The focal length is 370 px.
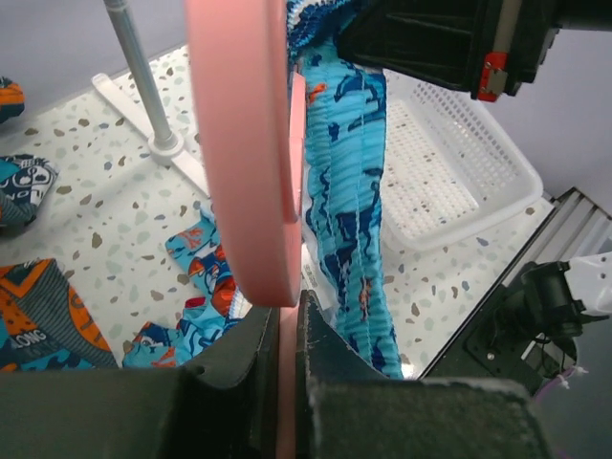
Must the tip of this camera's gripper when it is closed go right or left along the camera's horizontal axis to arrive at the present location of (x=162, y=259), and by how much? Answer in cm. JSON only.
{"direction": "left", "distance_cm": 20.7}

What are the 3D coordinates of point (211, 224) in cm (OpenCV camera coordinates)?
(-14.9, -1.2, 55.5)

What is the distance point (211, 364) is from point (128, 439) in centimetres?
3.9

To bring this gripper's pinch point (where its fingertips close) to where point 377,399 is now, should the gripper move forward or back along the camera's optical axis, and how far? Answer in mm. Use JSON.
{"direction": "back", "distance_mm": 111}

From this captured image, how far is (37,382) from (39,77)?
2.424ft

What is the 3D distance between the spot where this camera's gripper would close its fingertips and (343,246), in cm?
4.7

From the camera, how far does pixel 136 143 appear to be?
608 mm

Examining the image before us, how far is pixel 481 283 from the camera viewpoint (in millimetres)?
586

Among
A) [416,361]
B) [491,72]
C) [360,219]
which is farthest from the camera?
[416,361]

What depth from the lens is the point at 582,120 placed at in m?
0.60

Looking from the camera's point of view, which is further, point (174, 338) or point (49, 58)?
point (49, 58)

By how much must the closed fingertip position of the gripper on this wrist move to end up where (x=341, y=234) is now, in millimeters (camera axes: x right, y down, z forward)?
(23, -23, 36)

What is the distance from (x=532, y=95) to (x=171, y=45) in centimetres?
66.9

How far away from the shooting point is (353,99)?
0.621ft

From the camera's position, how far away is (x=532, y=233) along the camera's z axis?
25.17 inches

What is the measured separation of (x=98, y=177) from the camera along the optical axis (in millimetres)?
573

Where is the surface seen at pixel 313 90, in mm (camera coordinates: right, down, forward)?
(1, -74, 193)

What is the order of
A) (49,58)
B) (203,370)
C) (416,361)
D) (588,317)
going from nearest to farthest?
(203,370), (588,317), (416,361), (49,58)

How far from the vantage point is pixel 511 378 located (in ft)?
1.70

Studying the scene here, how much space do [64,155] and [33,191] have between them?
95 millimetres

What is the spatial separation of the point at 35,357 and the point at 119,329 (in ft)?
0.30

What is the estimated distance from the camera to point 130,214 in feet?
1.82

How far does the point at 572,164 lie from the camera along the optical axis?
667 millimetres

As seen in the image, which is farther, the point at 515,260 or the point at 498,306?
the point at 515,260

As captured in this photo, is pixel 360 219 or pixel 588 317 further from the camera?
pixel 588 317

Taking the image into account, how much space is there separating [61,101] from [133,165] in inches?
7.22

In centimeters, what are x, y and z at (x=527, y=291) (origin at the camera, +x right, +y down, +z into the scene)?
(27.6, 7.5, 47.4)
